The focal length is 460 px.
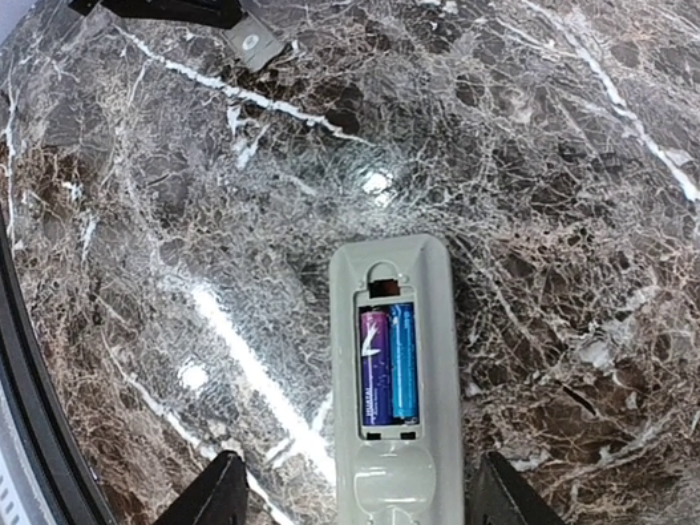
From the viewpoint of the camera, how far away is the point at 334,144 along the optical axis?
0.716ft

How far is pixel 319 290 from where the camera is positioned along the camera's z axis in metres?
0.20

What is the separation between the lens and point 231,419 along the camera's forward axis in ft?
0.66

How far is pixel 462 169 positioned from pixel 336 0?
0.14m

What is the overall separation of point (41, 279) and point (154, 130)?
13.4 centimetres

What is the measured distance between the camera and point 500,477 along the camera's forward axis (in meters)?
0.08

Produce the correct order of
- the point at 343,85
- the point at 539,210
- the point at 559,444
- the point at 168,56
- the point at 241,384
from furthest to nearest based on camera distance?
the point at 168,56 > the point at 343,85 > the point at 241,384 > the point at 539,210 > the point at 559,444

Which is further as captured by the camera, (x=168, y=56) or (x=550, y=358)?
(x=168, y=56)

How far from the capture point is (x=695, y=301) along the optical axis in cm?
14.8

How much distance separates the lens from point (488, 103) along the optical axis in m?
0.20

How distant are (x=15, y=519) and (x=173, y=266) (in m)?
0.23

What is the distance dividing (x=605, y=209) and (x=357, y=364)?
12.0cm

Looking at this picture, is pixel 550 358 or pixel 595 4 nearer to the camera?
pixel 550 358

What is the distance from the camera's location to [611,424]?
0.15 meters

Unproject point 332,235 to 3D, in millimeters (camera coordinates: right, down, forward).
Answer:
(-8, -12, 206)

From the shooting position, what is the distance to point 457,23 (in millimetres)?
214

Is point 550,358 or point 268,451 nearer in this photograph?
point 550,358

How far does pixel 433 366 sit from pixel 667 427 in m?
0.10

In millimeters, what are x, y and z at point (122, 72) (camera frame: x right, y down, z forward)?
(-174, -143, 297)

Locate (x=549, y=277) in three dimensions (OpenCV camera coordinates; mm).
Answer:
(80, 6, 172)

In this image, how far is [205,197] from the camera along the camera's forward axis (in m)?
0.24

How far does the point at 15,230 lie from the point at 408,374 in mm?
328

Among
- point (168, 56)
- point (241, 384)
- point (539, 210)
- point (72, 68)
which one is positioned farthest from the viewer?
point (72, 68)
